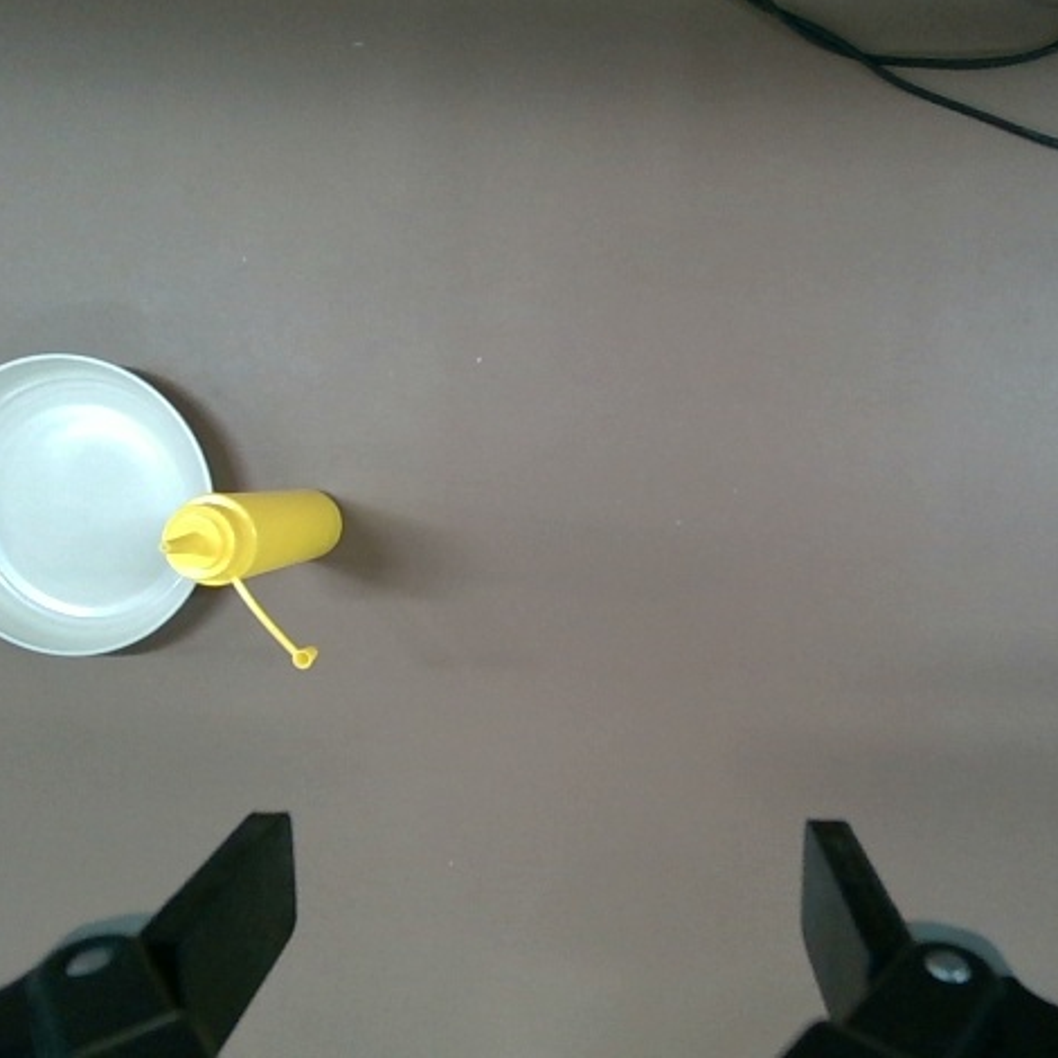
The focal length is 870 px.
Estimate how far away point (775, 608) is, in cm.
57.9
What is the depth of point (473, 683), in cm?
59.0
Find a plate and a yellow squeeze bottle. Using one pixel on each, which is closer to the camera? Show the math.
Plate: at (59, 462), depth ≈ 58.1 cm
Yellow squeeze bottle: at (226, 539), depth ≈ 43.7 cm
Compare the depths: 43.7 < 58.1
Closer to the camera: yellow squeeze bottle
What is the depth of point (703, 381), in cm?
57.0
